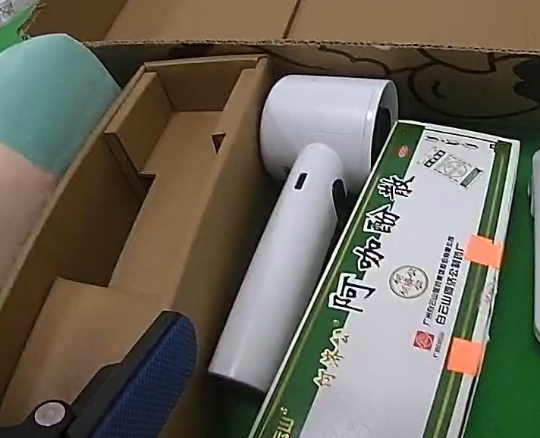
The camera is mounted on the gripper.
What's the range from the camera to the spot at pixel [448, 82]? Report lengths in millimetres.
I'd estimate 197 millimetres.

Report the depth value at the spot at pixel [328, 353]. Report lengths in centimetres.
Around 14.6 centimetres.

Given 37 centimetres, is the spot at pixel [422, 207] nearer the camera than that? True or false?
True

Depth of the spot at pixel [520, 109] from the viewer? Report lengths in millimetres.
Roughly 200 millimetres.

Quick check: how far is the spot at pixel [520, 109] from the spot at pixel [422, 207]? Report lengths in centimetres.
Somewhere around 8.7 centimetres.

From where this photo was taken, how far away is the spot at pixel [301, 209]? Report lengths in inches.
7.1 inches.

